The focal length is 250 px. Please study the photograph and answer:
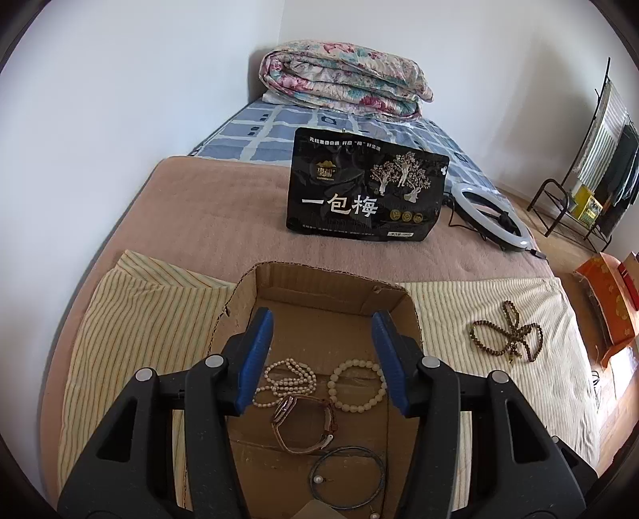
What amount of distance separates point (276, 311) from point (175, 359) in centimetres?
12.3

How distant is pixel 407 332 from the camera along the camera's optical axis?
0.23 meters

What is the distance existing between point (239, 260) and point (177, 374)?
24.8 cm

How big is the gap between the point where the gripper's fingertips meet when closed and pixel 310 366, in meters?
0.12

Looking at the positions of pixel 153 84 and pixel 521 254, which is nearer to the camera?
pixel 153 84

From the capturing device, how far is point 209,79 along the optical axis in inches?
19.71

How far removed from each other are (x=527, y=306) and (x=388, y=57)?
99.3cm

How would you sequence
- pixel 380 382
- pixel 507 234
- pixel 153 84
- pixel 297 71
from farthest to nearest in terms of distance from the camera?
pixel 297 71 > pixel 507 234 > pixel 153 84 > pixel 380 382

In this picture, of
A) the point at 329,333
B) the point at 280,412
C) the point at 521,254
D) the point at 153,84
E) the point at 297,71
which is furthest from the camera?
the point at 297,71

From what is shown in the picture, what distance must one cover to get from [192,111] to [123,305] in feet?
1.63

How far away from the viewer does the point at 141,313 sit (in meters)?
0.22

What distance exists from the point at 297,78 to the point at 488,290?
970mm

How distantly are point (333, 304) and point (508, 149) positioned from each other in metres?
2.00

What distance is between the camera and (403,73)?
758 millimetres

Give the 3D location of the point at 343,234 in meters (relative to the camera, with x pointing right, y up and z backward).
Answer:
(0.035, 0.026, -0.369)

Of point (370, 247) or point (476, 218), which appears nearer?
point (370, 247)

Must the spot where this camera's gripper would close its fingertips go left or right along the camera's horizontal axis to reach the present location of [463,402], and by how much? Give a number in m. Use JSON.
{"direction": "right", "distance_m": 0.046}

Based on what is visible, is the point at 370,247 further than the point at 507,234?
No

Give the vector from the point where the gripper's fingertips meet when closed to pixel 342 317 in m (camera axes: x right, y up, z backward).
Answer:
(0.025, -0.039, -0.140)

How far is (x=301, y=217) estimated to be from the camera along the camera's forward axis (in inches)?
13.61

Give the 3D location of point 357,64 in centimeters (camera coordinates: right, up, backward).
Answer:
(14.4, 72.9, -74.7)

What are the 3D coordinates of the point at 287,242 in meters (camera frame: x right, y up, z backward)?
(-0.046, 0.014, -0.347)

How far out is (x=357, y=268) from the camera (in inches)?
13.21

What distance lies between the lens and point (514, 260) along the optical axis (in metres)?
0.42

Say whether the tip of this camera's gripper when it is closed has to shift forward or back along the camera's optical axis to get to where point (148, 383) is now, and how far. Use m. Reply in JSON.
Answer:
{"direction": "back", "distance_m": 0.075}

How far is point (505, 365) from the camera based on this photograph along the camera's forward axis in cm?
24.8

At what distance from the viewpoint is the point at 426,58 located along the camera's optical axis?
3.375 ft
